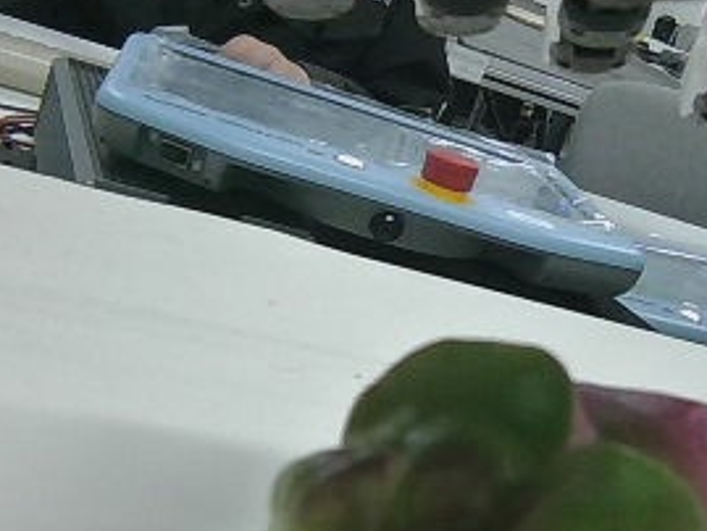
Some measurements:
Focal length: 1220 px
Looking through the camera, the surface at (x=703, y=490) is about 0.140 meters away.
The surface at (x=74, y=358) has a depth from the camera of 0.361 meters.
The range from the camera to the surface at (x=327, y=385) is 0.404 meters.
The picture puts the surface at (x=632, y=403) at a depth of 0.158 meters.
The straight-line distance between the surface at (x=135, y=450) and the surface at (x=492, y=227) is 0.329 meters.
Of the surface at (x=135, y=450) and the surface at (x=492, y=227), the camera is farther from the surface at (x=492, y=227).
